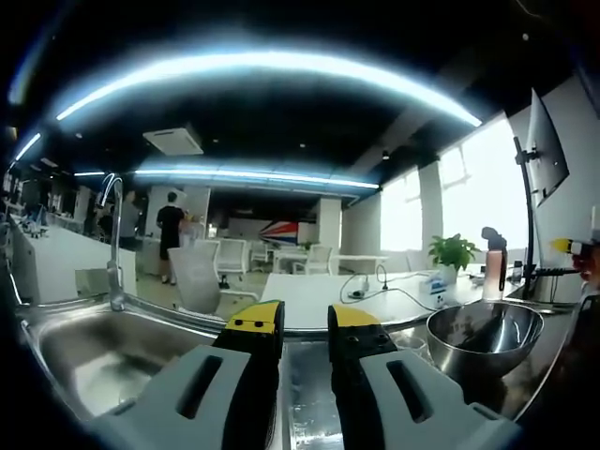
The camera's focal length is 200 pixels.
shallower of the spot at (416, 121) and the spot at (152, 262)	spot at (416, 121)
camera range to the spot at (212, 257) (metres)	2.30
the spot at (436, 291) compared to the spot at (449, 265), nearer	spot at (436, 291)
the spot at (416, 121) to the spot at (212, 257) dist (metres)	3.63
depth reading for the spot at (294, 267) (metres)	3.23
